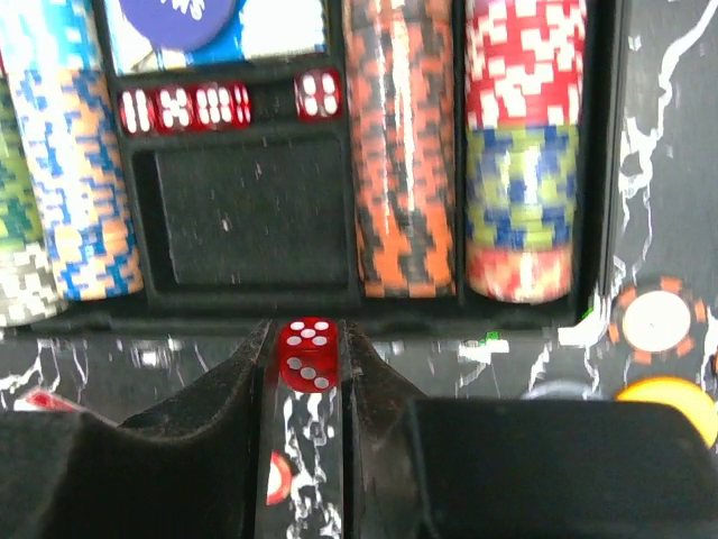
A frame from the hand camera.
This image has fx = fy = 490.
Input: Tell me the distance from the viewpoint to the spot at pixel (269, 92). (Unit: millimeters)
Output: approximately 211mm
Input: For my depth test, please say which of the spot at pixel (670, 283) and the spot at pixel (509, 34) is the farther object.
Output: the spot at pixel (670, 283)
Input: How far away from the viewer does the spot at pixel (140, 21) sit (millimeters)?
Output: approximately 181mm
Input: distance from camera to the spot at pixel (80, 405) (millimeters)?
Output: approximately 290mm
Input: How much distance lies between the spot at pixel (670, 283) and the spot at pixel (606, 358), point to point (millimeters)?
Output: approximately 44mm
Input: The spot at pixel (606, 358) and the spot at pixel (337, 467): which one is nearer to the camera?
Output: the spot at pixel (606, 358)
